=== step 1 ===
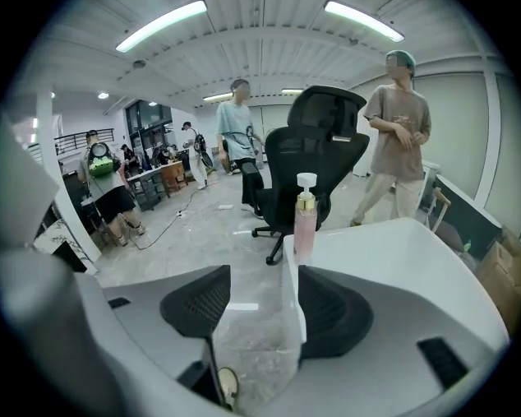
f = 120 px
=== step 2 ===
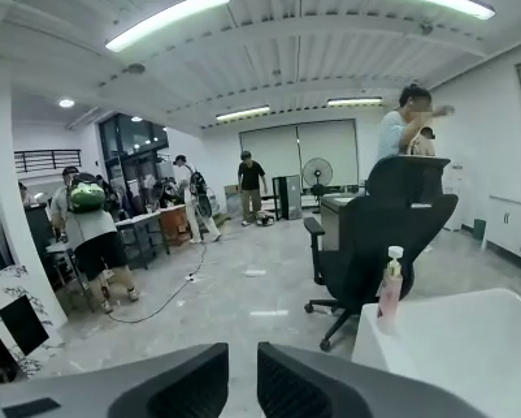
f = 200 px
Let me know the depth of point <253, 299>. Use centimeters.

Along the camera's viewing axis, point <253, 299> is 162 cm out.

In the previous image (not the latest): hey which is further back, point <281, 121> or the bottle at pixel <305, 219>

Checking point <281, 121> against the bottle at pixel <305, 219>, the farther from the camera turns out to be point <281, 121>.

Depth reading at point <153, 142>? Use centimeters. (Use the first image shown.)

The depth of point <153, 142> is 444 cm.

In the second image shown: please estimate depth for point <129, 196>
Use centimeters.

The picture puts point <129, 196> at a depth of 602 cm.

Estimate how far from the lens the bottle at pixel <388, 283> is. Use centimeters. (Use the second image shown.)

In camera coordinates, the bottle at pixel <388, 283> has a depth of 45 cm.

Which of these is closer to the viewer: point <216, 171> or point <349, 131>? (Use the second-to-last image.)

Between point <349, 131> and point <216, 171>, the nearer to the camera turns out to be point <349, 131>.

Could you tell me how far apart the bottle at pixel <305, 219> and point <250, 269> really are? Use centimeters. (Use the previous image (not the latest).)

The vector from the bottle at pixel <305, 219> to point <250, 269> has a length of 86 cm.

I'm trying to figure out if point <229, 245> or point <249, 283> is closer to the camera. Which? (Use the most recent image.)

Looking at point <229, 245> and point <249, 283>, the camera sits closer to point <249, 283>.

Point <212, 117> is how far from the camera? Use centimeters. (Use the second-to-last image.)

The camera is separated from point <212, 117> by 422 cm.

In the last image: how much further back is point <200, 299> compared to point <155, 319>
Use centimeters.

The depth of point <200, 299> minus the depth of point <155, 319> comes out to 28 cm.

